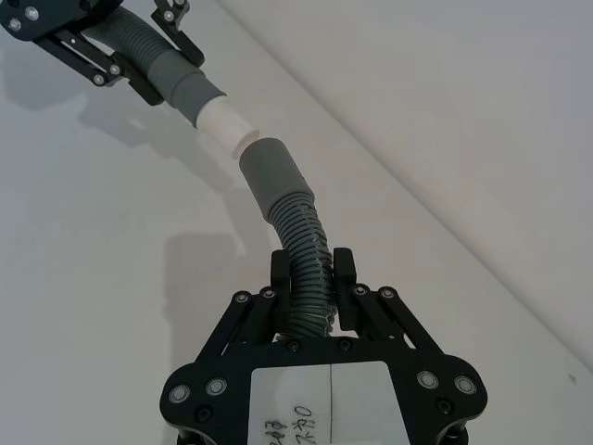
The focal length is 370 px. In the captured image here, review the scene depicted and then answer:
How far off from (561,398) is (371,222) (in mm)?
224

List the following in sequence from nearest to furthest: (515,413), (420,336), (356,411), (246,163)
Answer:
(356,411) < (420,336) < (246,163) < (515,413)

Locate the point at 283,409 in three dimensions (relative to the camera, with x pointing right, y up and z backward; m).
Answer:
(-0.004, -0.050, -0.097)

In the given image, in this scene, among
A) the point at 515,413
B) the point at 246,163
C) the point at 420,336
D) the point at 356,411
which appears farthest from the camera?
the point at 515,413

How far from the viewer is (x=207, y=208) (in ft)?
0.975

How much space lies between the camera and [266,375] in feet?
0.350

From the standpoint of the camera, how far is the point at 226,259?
278mm

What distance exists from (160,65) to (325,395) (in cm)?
17.6

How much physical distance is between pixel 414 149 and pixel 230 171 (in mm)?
203

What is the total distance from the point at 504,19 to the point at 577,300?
0.266m

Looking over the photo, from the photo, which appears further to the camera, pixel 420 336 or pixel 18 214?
pixel 18 214

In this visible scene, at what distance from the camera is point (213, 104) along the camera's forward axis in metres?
0.180

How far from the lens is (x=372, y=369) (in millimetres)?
108

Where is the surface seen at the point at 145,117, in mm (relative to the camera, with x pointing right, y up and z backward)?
(-137, 95, -326)

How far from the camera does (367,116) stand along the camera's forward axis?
418mm

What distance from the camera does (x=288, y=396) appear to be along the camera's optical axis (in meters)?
0.100

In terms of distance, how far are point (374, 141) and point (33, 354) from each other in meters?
0.365

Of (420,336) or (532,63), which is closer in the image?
(420,336)

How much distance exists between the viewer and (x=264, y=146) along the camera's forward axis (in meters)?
0.183

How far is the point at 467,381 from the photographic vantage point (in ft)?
0.341

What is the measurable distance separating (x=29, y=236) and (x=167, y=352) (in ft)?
0.394

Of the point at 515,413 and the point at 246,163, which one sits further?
the point at 515,413

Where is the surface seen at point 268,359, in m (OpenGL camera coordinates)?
(-0.009, -0.042, -0.112)
